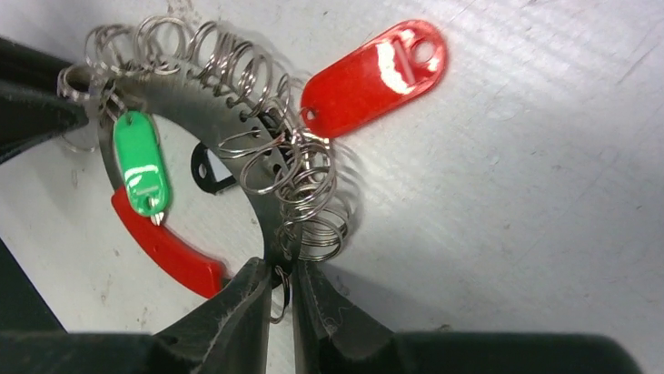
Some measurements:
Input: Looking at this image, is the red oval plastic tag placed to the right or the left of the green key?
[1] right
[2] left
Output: 1
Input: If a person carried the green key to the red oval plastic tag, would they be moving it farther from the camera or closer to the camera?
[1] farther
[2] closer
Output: 2
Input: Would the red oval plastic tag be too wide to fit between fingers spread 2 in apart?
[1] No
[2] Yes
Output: 1
